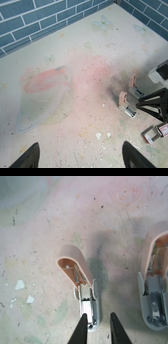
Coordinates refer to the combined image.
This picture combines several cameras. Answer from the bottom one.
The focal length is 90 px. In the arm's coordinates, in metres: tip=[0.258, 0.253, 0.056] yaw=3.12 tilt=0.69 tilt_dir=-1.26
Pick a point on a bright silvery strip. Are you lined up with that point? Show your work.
Bright silvery strip: pixel (87, 307)
Going straight down, the gripper lands at: (104, 307)
Offset right in the image ≈ -0.020 m
Offset up in the image ≈ 0.003 m
Image right, in the arm's axes = (cos(yaw), sin(yaw)) = (cos(3.12), sin(3.12)) = (-1.000, 0.022)
Image up, in the arm's axes = (-sin(yaw), cos(yaw)) = (-0.022, -1.000)
Move = offset right · image right + offset up · image up = -0.020 · (-1.000, 0.022) + 0.003 · (-0.022, -1.000) = (0.020, -0.003) m
New position = tip + move = (0.258, 0.253) + (0.020, -0.003) = (0.278, 0.250) m
Length of the move = √(0.020² + (-0.003)²) = 0.02022 m
Lined up (within 0.02 m)? 0.02022 ≥ 0.02, so no
